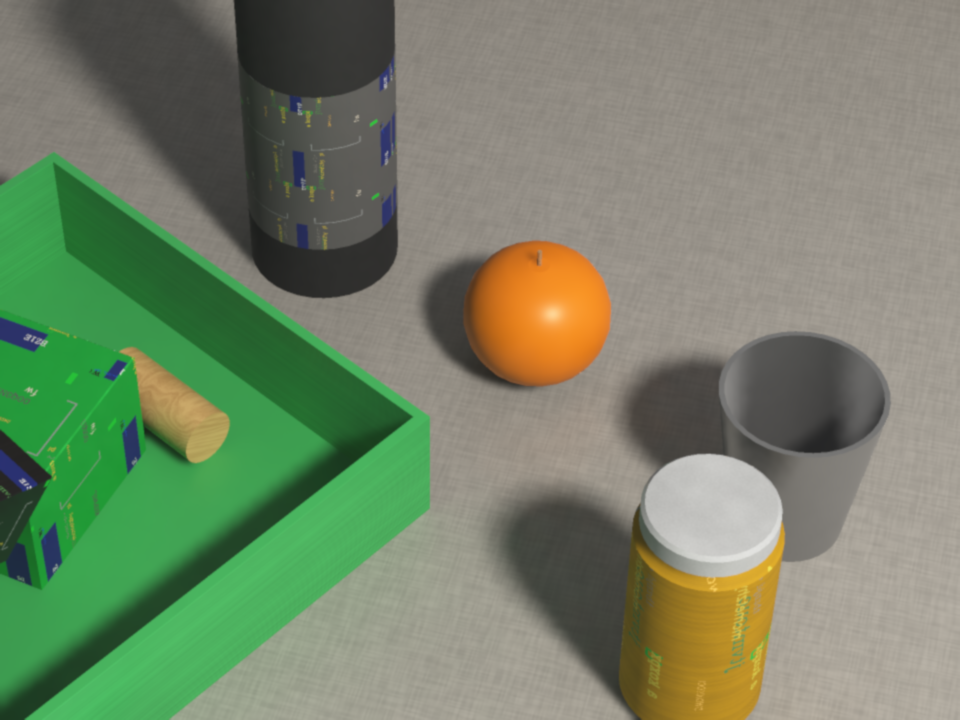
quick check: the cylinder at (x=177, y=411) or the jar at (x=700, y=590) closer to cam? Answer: The jar
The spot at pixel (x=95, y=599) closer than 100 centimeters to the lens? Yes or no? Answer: No
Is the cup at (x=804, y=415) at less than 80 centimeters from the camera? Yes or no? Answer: No
